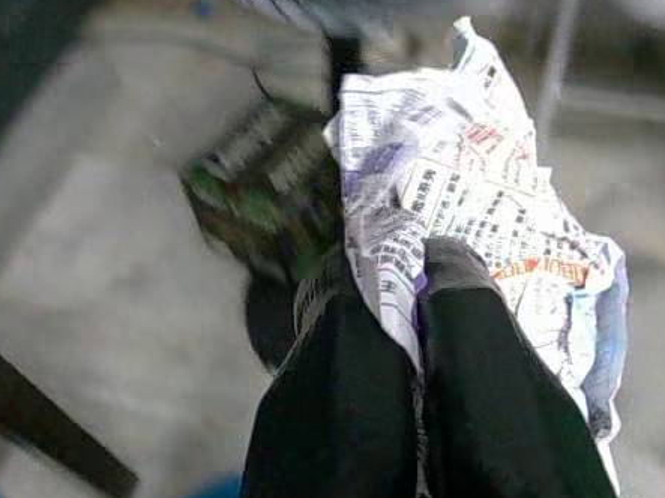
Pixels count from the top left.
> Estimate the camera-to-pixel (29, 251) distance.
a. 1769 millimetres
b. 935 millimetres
b.
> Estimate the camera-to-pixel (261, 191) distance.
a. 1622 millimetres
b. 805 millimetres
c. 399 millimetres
b.
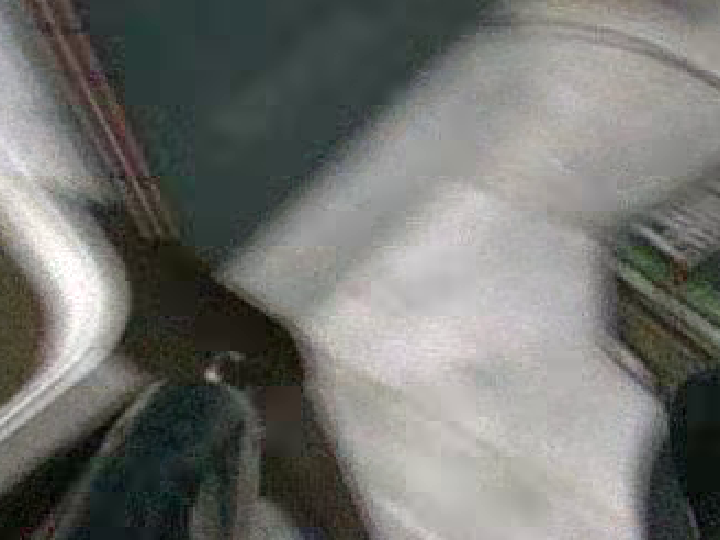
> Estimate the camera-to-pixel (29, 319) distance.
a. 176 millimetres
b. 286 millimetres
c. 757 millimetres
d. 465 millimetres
b.
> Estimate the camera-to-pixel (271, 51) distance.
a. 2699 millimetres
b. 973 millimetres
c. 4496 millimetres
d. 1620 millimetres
b.
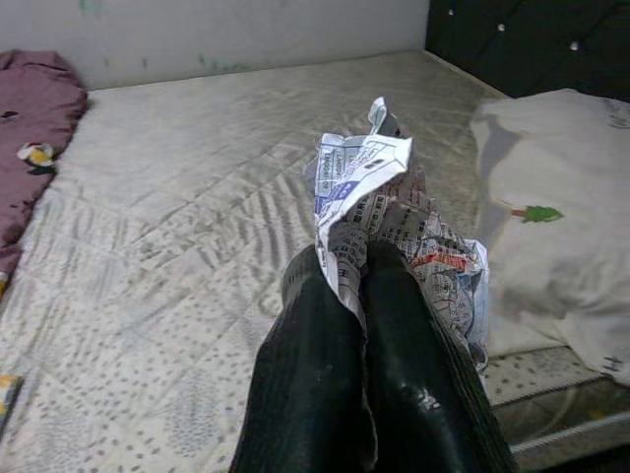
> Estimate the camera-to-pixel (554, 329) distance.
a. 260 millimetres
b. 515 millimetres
b.
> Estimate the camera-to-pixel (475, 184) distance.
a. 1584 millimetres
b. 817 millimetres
b.
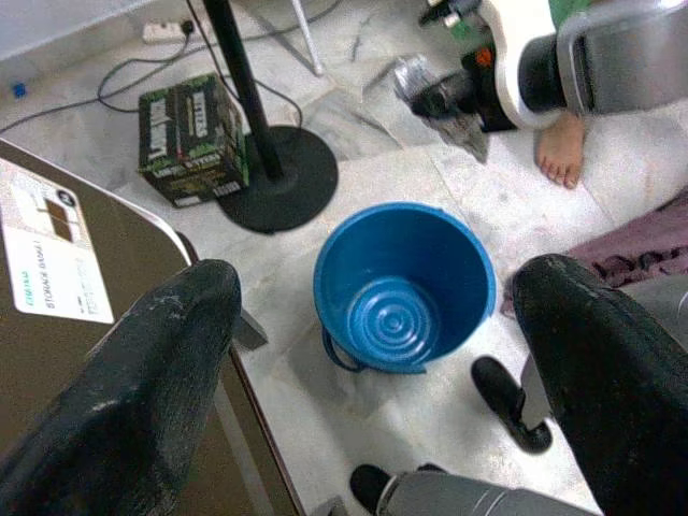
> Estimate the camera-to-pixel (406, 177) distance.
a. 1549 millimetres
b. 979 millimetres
b.
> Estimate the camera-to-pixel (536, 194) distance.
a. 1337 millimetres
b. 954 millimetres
b.
